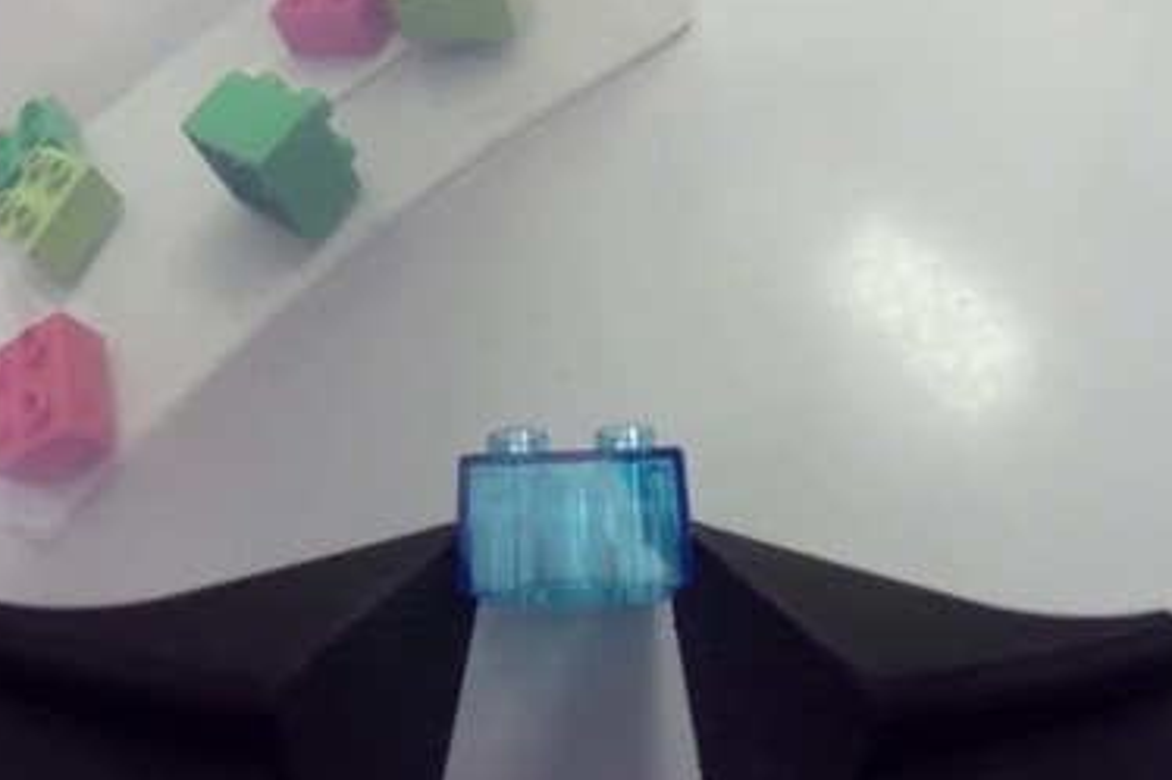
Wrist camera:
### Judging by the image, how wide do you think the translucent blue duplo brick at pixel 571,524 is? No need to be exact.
About 0.02 meters.

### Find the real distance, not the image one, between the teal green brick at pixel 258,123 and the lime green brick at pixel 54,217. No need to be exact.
About 0.08 meters.

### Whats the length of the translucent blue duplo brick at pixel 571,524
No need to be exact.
About 0.03 meters.

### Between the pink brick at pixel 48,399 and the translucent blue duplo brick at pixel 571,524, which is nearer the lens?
The translucent blue duplo brick.

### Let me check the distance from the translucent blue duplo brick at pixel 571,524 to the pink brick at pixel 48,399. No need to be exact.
About 0.12 meters.

